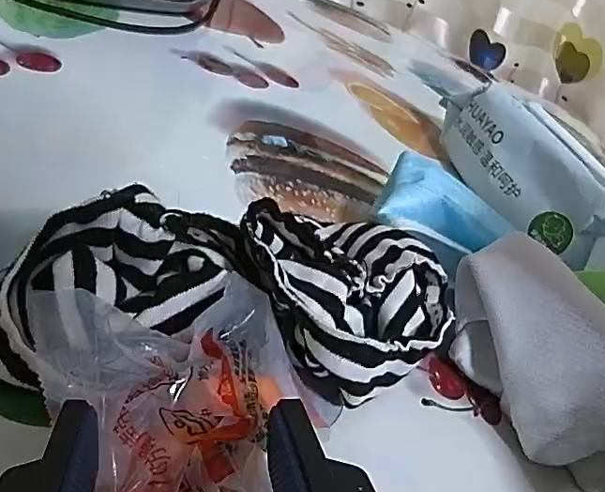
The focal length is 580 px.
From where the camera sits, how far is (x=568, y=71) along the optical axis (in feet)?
2.17

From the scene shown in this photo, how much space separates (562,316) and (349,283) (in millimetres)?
78

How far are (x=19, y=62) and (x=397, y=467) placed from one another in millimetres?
220

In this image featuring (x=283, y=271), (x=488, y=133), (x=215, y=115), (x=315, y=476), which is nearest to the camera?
(x=315, y=476)

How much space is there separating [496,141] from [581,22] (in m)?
0.45

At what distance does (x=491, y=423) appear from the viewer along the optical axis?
0.20 meters

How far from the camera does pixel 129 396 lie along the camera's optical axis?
118 millimetres

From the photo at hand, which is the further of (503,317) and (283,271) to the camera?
(503,317)

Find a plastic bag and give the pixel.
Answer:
(170, 446)

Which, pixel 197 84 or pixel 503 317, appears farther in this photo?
pixel 197 84

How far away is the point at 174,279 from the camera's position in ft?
0.45

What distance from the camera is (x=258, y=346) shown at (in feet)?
0.43

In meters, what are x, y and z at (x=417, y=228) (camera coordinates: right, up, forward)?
(0.043, 0.007, 0.213)

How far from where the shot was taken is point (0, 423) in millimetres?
118

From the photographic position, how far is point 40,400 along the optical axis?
0.419 feet

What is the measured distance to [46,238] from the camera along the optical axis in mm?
127

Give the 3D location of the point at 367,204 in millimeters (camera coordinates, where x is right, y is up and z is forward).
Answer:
(30, 19, 261)

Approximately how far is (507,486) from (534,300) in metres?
0.06
